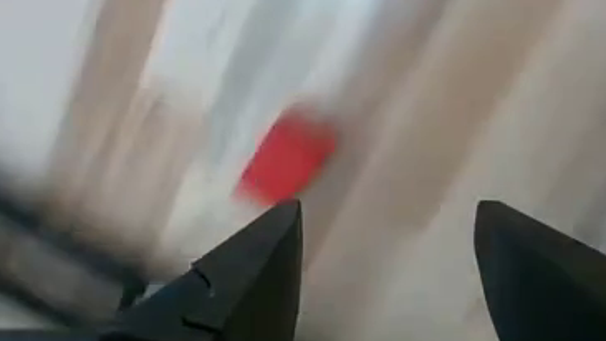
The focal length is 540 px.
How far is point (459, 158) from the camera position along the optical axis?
26.7 cm

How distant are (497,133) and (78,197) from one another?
24.8 cm

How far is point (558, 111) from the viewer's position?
0.25 m

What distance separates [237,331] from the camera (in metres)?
0.07

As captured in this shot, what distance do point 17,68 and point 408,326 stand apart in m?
0.27

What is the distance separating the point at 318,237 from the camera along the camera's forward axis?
304mm

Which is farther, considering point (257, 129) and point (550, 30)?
point (257, 129)

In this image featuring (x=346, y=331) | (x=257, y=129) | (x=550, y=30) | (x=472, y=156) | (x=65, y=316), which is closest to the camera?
(x=550, y=30)

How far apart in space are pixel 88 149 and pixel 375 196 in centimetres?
17.0

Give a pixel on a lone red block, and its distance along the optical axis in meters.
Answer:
(288, 154), 0.277 meters

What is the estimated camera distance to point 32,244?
34.1cm

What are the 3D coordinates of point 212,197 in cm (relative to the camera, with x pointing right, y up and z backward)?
(-5.1, -1.5, -31.3)

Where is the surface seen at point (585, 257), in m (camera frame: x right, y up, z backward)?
(0.042, -0.013, -0.077)

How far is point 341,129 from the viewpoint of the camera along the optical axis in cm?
27.8

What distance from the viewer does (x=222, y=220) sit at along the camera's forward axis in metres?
0.32

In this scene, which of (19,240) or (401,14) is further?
(19,240)

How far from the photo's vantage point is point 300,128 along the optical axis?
0.926ft

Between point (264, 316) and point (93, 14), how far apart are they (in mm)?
260
